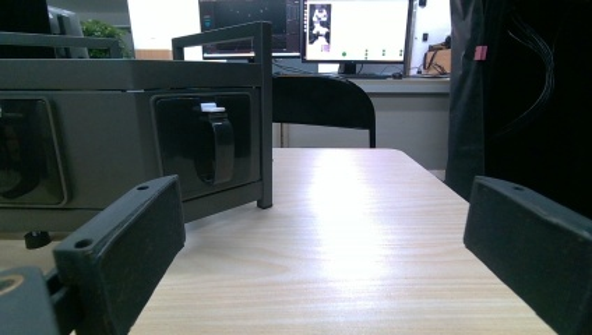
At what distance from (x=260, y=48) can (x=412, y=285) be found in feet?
0.66

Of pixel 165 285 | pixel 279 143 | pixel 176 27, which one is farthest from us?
pixel 176 27

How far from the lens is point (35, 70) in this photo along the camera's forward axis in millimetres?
186

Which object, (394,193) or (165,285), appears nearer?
(165,285)

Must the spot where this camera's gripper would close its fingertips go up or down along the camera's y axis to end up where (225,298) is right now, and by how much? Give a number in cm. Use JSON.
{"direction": "down", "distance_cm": 6.6}

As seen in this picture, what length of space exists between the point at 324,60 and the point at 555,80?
42.18 inches

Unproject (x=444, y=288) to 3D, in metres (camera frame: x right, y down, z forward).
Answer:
(0.093, 0.074, 0.186)

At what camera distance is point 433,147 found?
1623 millimetres

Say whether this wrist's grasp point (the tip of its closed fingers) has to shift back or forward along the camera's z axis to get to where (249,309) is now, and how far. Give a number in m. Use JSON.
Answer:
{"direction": "forward", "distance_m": 0.053}

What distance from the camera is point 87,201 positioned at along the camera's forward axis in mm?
201

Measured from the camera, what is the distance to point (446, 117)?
1.58 metres

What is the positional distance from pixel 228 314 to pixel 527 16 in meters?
1.44

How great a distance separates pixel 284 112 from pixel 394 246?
2.973 feet

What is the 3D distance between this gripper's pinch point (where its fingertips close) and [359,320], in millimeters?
89

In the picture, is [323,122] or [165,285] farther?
[323,122]

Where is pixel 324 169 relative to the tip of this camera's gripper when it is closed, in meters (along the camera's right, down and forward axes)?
(0.036, -0.006, 0.335)

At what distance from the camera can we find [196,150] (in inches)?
8.19

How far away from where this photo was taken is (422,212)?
11.84 inches

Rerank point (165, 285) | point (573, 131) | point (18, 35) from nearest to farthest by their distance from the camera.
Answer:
point (165, 285) < point (18, 35) < point (573, 131)

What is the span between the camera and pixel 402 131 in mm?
1615

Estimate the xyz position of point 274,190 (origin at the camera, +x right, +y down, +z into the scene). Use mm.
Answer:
(-23, 26, 351)

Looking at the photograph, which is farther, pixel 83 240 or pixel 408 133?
pixel 408 133

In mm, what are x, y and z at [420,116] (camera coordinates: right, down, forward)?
(666, -271, 1587)

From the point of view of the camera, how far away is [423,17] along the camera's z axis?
373.9 cm

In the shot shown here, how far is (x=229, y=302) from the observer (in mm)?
170

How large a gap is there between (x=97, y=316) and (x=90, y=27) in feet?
13.63

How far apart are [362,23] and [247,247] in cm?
175.6
